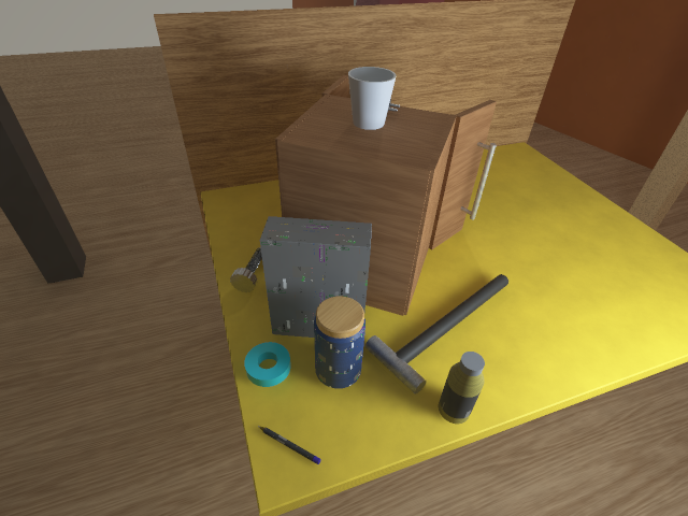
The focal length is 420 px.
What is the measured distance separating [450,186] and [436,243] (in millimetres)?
141

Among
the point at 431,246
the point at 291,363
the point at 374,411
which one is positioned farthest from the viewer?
the point at 431,246

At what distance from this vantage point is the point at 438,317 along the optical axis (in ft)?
2.49

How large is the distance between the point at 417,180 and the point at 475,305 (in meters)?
0.30

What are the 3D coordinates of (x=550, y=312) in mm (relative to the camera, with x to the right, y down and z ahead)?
(386, 101, 777)

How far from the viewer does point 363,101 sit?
623mm

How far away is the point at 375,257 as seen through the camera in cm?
69.4

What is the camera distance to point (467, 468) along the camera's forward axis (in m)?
1.18

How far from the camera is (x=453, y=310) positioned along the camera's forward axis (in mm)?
744

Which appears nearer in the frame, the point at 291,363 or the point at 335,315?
the point at 335,315

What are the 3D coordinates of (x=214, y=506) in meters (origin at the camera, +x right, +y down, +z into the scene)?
(-0.338, 0.649, 1.087)

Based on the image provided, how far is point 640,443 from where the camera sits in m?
1.25

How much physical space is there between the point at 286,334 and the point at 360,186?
28.6 centimetres

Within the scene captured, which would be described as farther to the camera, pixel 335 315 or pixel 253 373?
pixel 253 373

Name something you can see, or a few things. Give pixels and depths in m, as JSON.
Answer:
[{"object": "hammer", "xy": [430, 337], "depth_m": 0.695}, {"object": "bottle", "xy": [462, 388], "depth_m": 0.552}, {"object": "box", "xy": [312, 268], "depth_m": 0.609}]

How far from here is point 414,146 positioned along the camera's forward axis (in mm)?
617

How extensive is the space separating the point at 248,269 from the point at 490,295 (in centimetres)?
45.8

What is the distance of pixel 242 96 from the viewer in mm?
937
